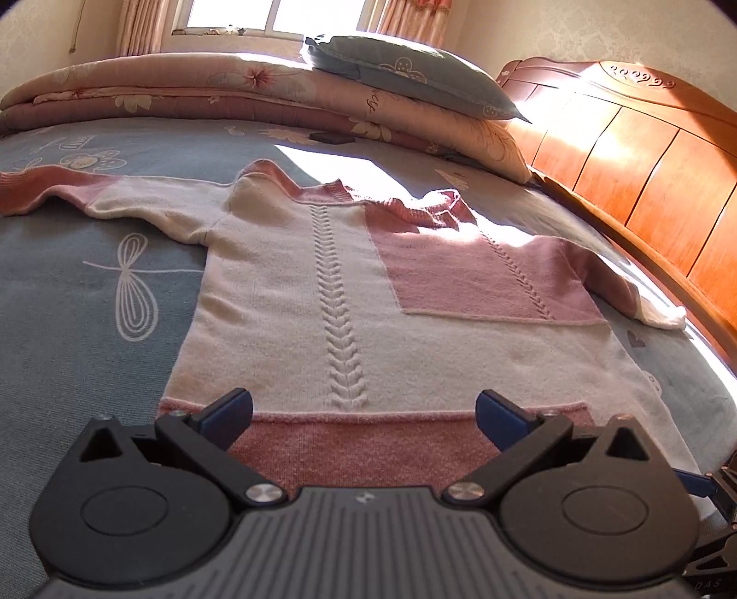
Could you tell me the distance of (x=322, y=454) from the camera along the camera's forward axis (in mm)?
161

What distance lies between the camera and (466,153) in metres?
0.984

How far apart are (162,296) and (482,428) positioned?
0.225 m

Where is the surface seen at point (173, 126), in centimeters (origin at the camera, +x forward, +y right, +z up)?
(65.3, -46.6, 44.9)

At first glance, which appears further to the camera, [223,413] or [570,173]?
[570,173]

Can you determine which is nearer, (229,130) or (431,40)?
(229,130)

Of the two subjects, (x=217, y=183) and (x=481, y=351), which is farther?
(x=217, y=183)

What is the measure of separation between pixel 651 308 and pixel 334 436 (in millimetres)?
631

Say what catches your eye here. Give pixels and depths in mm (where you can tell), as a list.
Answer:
- wooden headboard [645, 152]
- window [276, 18]
- blue-grey pillow [406, 74]: 800 mm
- sweater [368, 295]: 279 mm
- bed [69, 322]: 173 mm
- folded floral quilt [184, 92]: 733 mm

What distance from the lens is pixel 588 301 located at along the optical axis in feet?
1.201

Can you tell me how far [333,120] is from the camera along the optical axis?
87.4 cm

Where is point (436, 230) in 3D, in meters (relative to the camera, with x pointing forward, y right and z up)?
(0.436, 0.094, 0.106)

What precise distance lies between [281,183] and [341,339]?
0.256m

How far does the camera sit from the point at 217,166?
1.496 feet

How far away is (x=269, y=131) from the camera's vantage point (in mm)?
735

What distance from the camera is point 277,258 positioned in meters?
0.287

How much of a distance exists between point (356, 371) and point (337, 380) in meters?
0.015

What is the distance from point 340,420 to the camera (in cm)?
17.8
